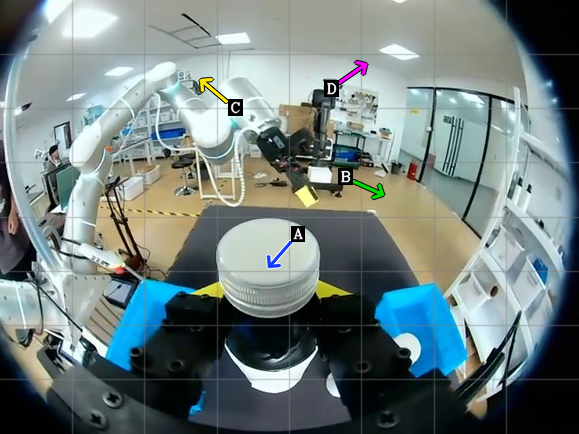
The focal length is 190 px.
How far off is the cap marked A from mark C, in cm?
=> Roughly 471 cm
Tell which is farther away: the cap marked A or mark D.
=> Mark D
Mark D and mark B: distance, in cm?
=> Roughly 320 cm
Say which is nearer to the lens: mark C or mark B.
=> Mark B
